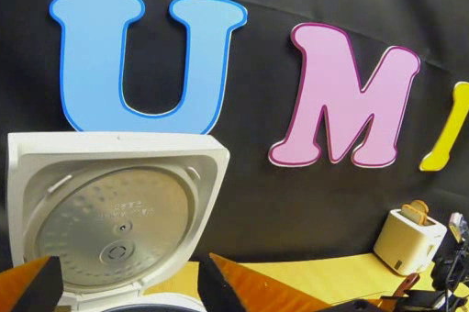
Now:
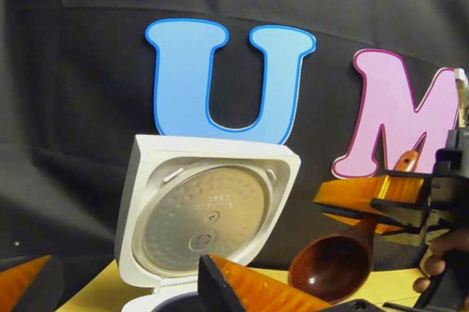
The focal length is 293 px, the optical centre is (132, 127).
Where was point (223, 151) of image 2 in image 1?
[128, 150]
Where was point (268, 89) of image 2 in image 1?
[191, 67]
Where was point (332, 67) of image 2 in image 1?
[267, 42]
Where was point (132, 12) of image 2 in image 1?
out of view
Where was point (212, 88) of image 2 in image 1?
[126, 68]
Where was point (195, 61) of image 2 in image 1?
[105, 38]
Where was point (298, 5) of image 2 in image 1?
out of view
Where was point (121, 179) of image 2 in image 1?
hidden
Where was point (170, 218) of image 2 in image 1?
[68, 232]
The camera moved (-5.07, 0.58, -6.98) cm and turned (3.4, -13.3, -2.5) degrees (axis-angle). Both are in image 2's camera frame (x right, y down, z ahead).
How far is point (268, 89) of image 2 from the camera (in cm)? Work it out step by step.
In image 1: (191, 67)
Lens distortion: too large to triangulate
Estimated depth ≈ 51.1 cm
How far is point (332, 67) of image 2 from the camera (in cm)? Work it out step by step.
In image 1: (267, 42)
Lens distortion: too large to triangulate
Estimated depth ≈ 45.3 cm
